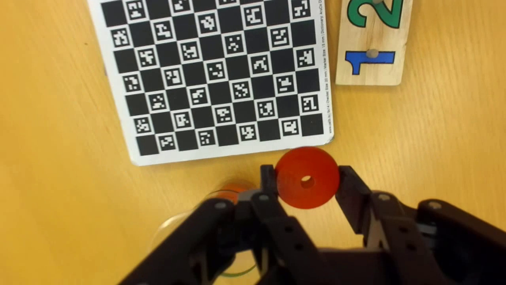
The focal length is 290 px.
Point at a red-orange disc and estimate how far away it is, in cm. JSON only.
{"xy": [307, 166], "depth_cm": 16.3}
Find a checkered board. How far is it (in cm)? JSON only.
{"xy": [237, 65], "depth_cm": 25.8}
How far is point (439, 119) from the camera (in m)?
0.26
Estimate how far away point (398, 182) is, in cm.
27.7
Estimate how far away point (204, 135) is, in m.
0.28
